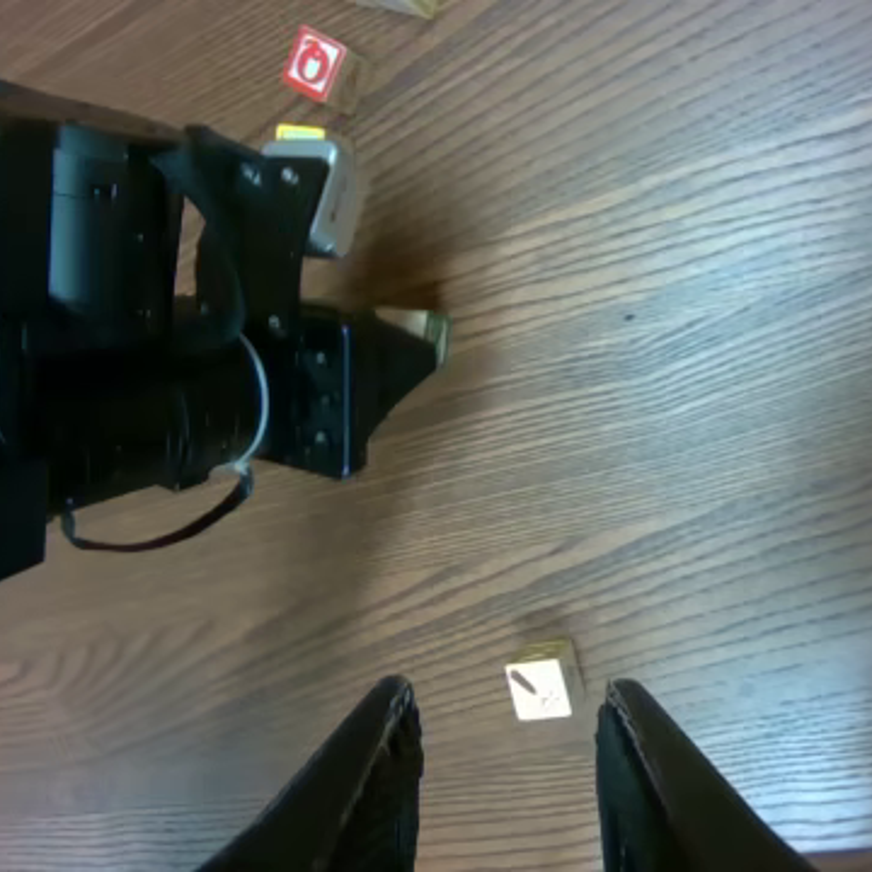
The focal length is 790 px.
Q1. How wide must the gripper open to fit around the block at <541, 669>? Report lengths in millimetres. Digits only.
A1. 36

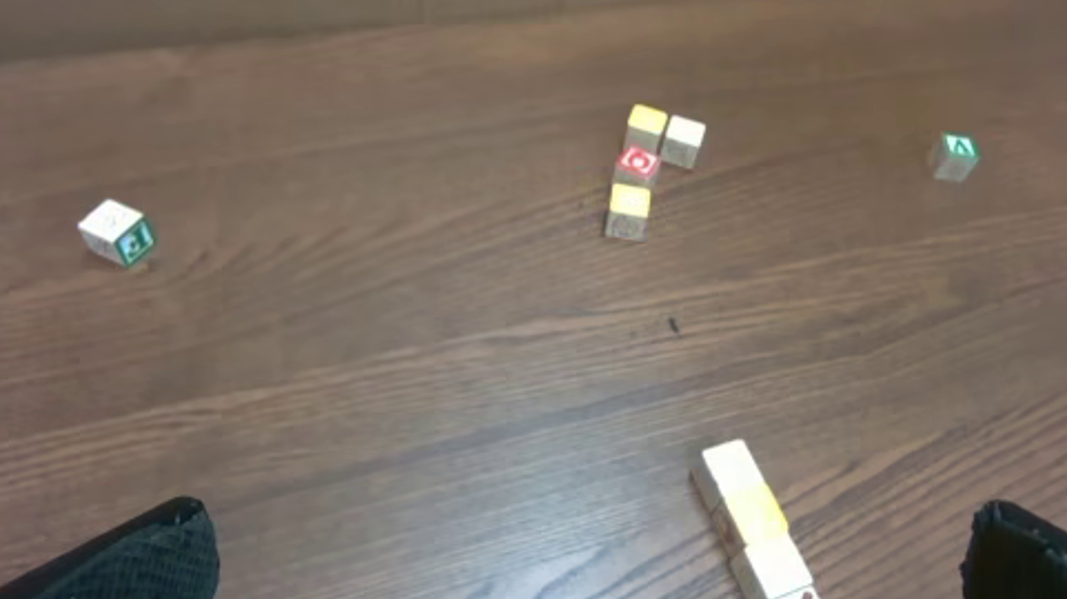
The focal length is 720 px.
Q2. How wide must the gripper open to fit around the white-and-green cube at <116, 229>? Report lengths in millimetres. Digits only.
A2. 42

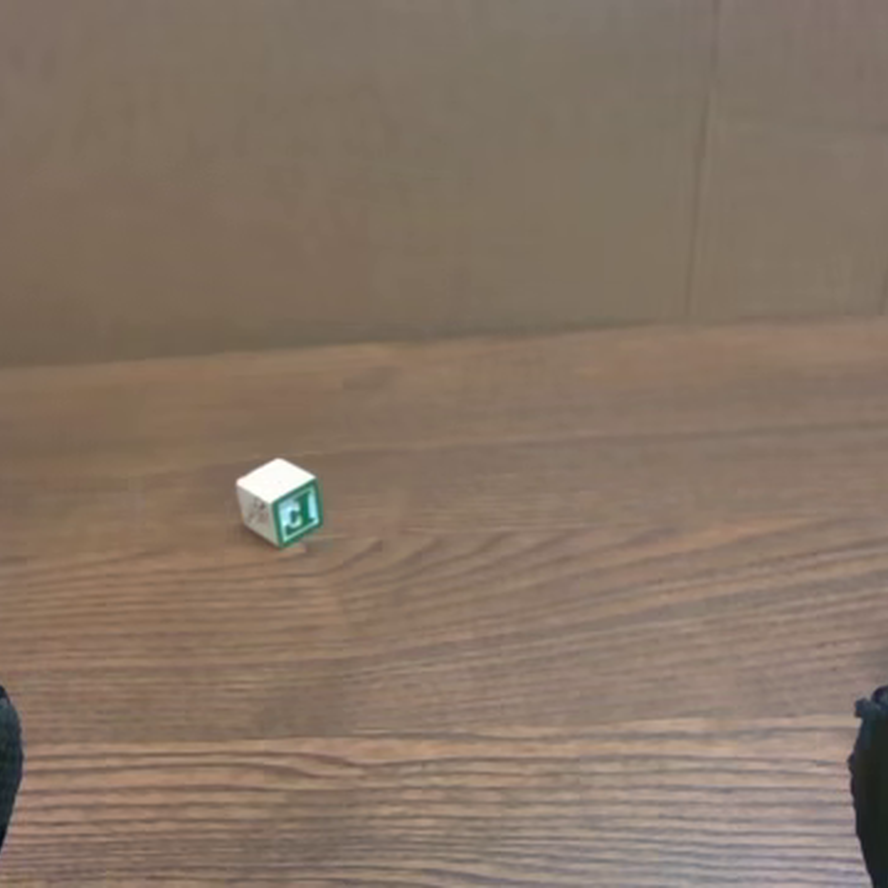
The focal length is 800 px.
Q3. How wide must the gripper open to fit around the animal block at <277, 492>? Report lengths in millimetres. Digits only.
A3. 40

